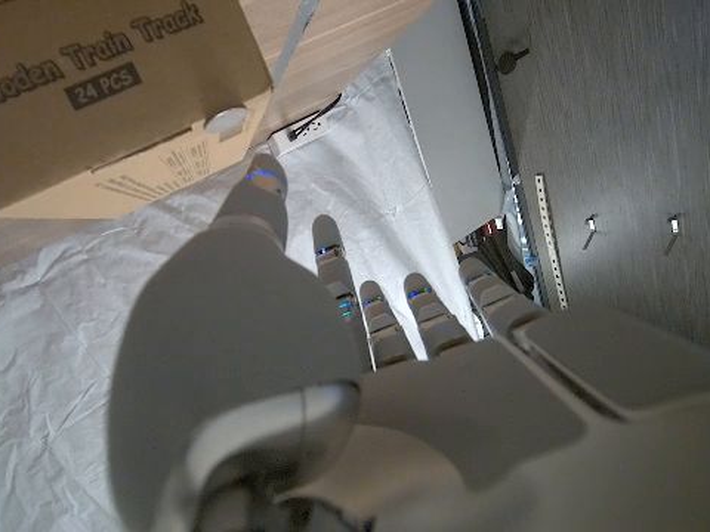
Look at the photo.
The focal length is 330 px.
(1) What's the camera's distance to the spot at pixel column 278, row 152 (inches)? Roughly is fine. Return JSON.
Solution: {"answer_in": 31}
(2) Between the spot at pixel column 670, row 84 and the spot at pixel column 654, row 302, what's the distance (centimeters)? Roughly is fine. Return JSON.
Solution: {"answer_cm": 81}
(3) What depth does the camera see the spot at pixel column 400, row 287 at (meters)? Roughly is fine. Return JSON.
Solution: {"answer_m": 0.95}
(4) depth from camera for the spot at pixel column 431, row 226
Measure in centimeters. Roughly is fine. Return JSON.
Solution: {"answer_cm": 98}
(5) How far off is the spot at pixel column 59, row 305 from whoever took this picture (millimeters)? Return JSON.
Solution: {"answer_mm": 661}
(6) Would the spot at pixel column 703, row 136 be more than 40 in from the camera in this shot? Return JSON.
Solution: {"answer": true}
